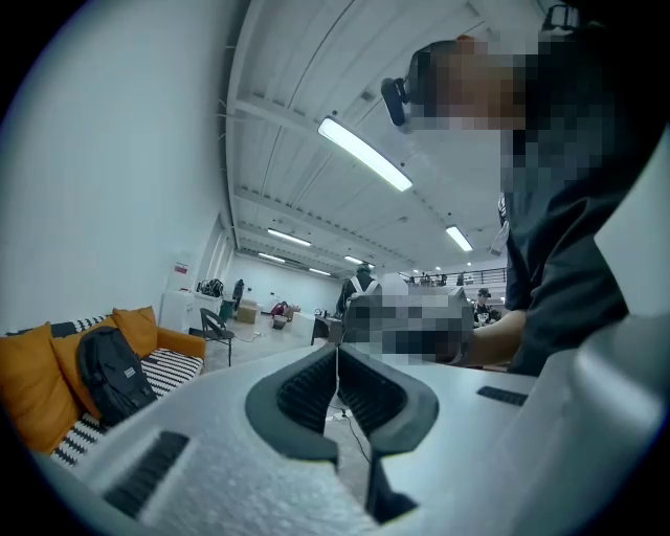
From where the camera is, is the black chair at 217,327 the more distant one compared to the spot at pixel 298,177? Write 1 for yes and 0 for no.
=> 0
How far away does the spot at pixel 426,258 sit from the point where this was shot? In m, please. Roughly is fine.
=> ~4.3 m.
Which one's further back, the spot at pixel 362,213 or the spot at pixel 316,270?
=> The spot at pixel 316,270.
Which would the camera see as farther away: the spot at pixel 296,268 or the spot at pixel 440,201?
=> The spot at pixel 296,268.
Depth estimate for the spot at pixel 258,219, please. In m, please. Roughly is fine.
=> ~3.7 m.
Length of the straight line joining the spot at pixel 298,177 and the spot at pixel 440,201? In m, please. Roughly is fine.
=> ~2.2 m.
What's the straight distance from the black chair at 217,327 over to the spot at pixel 316,270? In m, please. Roughly is fine.
=> ~3.6 m.
